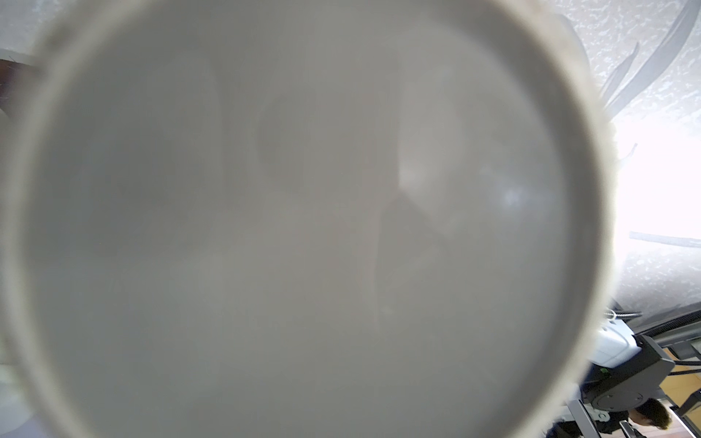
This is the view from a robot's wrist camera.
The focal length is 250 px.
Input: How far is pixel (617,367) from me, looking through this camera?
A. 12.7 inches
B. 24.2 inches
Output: A.
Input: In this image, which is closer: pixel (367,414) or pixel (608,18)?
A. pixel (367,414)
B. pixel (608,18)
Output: A.
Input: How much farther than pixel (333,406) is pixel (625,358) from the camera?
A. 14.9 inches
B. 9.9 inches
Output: B.
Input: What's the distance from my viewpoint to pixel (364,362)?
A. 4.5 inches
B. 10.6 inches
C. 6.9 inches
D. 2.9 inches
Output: D.
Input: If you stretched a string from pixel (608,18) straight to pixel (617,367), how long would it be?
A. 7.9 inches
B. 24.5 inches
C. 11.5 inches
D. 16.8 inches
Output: B.
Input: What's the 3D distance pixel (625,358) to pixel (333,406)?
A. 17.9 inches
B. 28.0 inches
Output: A.
